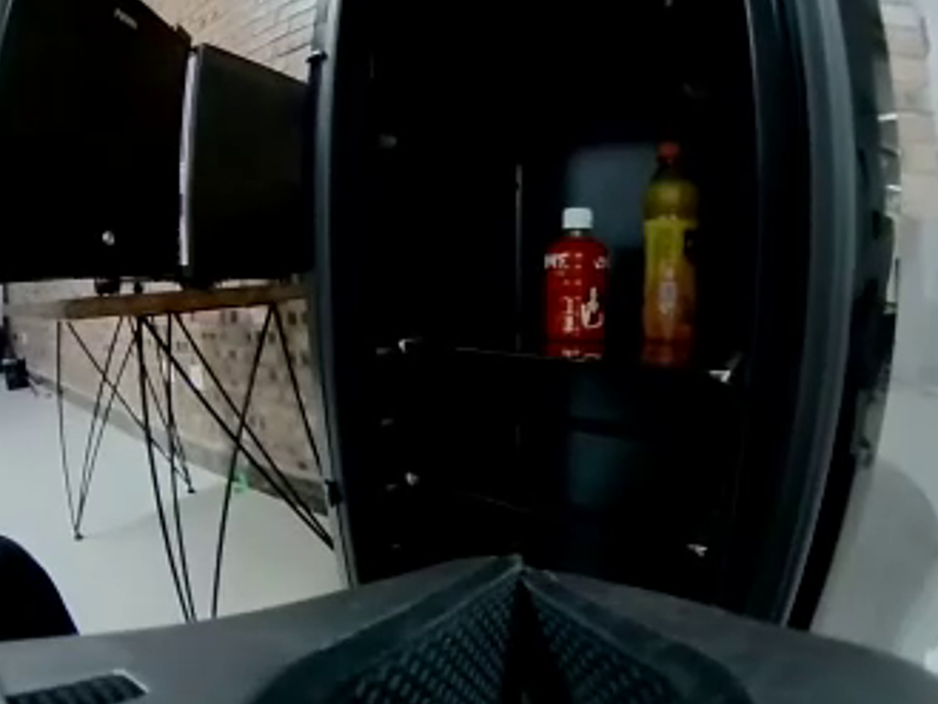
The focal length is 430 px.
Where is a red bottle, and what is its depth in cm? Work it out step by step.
Pixel: (577, 283)
Endpoints: (571, 356), (579, 205)
Size in the image = √((579 − 571)² + (356 − 205)²) = 151 px
True size ≈ 15.0 cm
Depth = focal length × true size ÷ size in the image = 430 × 15.0 ÷ 151 = 42.7 cm
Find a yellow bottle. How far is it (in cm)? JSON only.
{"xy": [668, 257], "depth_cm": 40.3}
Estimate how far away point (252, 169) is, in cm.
79.3
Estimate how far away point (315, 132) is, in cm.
31.2
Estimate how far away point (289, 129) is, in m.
0.870
